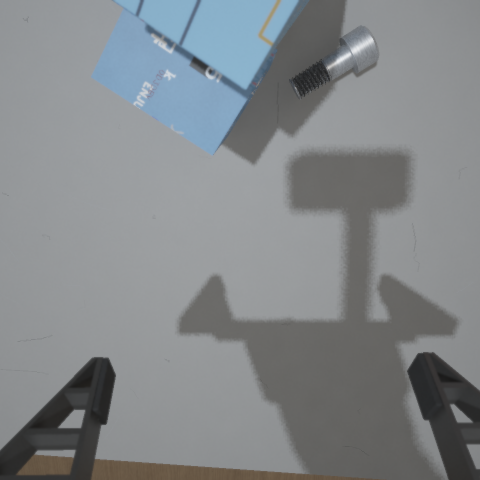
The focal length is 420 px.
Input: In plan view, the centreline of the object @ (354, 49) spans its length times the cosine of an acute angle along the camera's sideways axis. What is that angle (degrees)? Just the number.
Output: 31
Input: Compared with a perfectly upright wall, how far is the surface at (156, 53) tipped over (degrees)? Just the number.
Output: 90
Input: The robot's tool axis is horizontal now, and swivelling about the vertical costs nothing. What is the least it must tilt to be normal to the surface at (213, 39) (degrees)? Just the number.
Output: 66
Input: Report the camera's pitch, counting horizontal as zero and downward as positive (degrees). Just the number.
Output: 71
